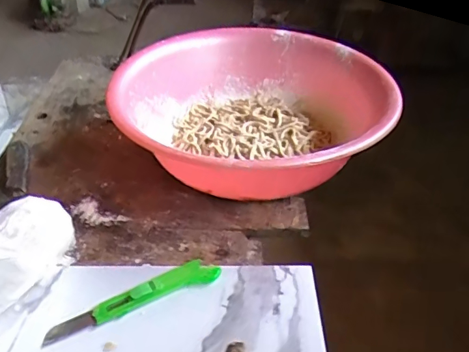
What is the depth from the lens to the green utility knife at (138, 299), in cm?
50.7
